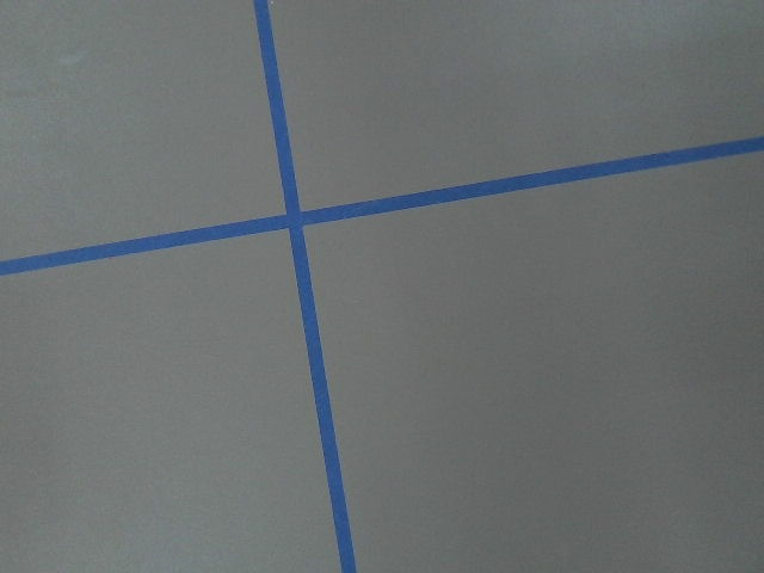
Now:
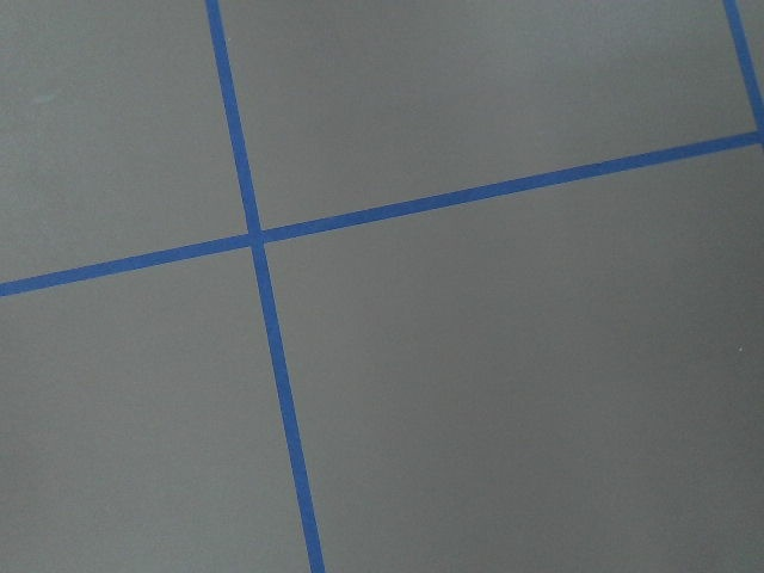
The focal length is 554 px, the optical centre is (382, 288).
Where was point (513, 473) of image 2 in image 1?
[559, 479]
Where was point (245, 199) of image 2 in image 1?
[284, 178]
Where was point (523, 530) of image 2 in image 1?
[566, 540]
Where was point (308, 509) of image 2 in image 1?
[341, 508]
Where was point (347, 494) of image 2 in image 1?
[383, 495]
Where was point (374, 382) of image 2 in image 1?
[415, 378]
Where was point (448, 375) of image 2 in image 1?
[494, 374]
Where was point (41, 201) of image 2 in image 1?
[65, 170]
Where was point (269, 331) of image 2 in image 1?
[305, 319]
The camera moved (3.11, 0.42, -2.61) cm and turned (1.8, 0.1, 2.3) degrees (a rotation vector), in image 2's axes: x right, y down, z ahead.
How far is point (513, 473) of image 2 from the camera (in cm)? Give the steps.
In image 1: (559, 479)
Lens distortion: small
Corrected for the turn = (559, 479) rotated by (-1.8, -0.1, -2.3) degrees = (568, 491)
Parallax in x = 568 - 513 = 55 px
Pixels from centre = 568 - 382 = 186 px
Depth = (focal length · move right - pixels from centre · move ahead) / parallax = (554 · 3.11 - 186 · (-2.61)) / 55 = (1722.94 - (-485.46)) / 55 = 2208.4 / 55 = 40.2 cm
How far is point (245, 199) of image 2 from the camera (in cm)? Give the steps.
In image 1: (284, 178)
Lens distortion: small
Corrected for the turn = (284, 178) rotated by (-1.8, -0.1, -2.3) degrees = (280, 200)
Parallax in x = 280 - 245 = 35 px
Pixels from centre = 280 - 382 = -102 px
Depth = (focal length · move right - pixels from centre · move ahead) / parallax = (554 · 3.11 - (-102) · (-2.61)) / 35 = (1722.94 - 266.22) / 35 = 1456.72 / 35 = 41.6 cm
